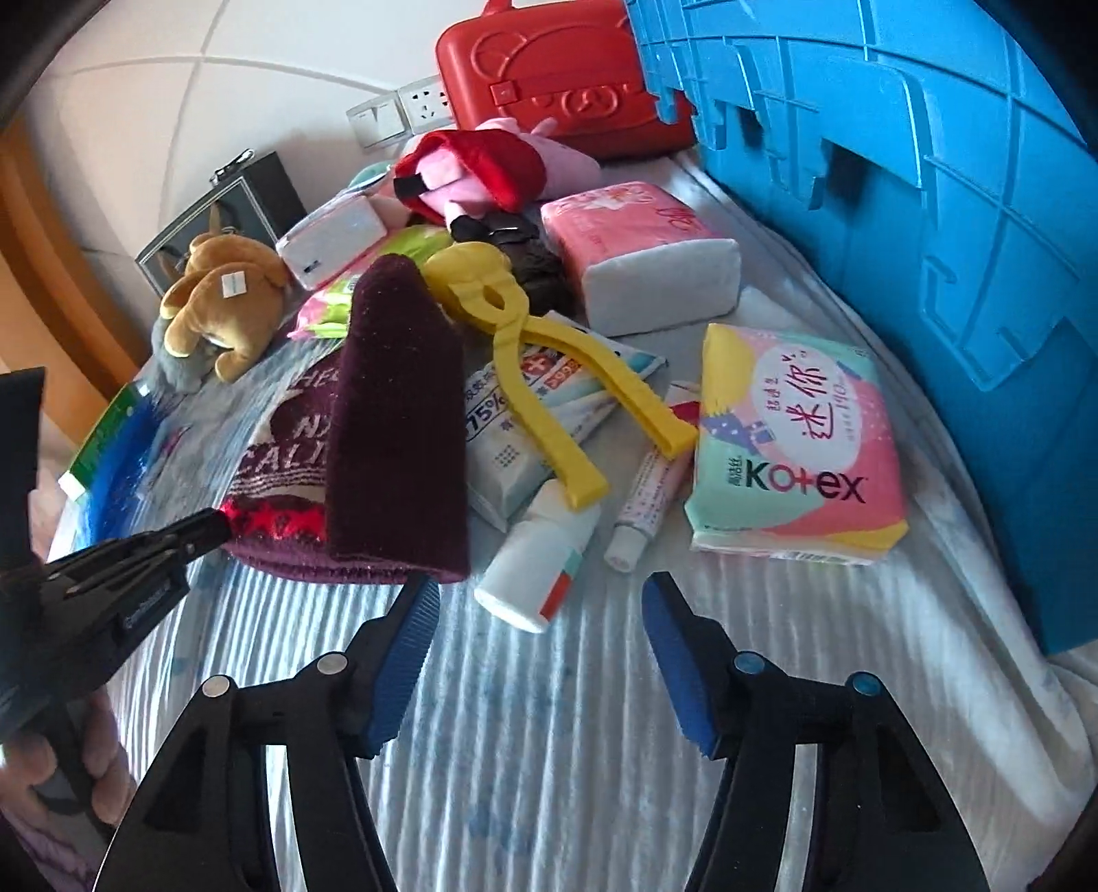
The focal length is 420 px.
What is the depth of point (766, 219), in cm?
25.6
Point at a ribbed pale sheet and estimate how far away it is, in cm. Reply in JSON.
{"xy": [550, 721], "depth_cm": 12.1}
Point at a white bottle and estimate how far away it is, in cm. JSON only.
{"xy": [536, 570], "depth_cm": 13.1}
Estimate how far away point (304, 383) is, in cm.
23.3
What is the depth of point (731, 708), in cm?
6.4
